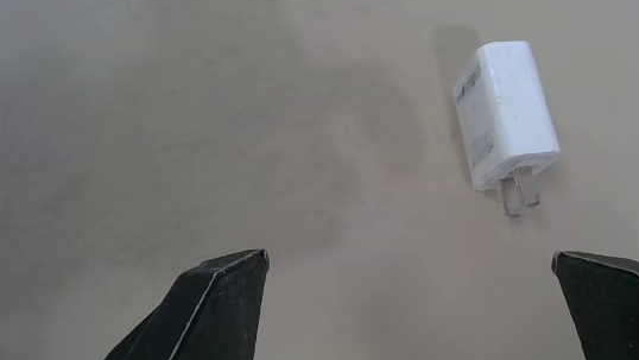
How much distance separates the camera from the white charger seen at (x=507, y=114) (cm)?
16.4 cm
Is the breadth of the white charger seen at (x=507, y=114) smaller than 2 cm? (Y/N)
N
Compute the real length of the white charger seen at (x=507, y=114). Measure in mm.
65 mm
